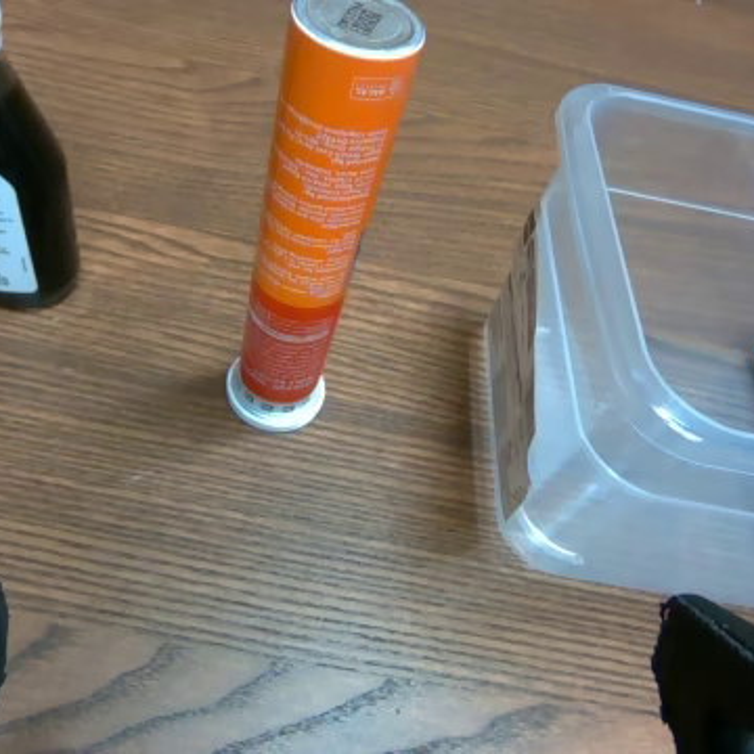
Prompt: Work out how far left or right the container at (x=719, y=220) is from the claw.
A: 13.7 centimetres right
B: 13.7 centimetres left
Response: A

Prompt: how far from the orange tube bottle are the gripper tips right now
A: 10.4 centimetres
B: 20.6 centimetres
Response: A

Prompt: What's the along-axis gap between the gripper tips and the container at (x=719, y=220)?
A: 16.6 centimetres
B: 9.4 centimetres
Response: A

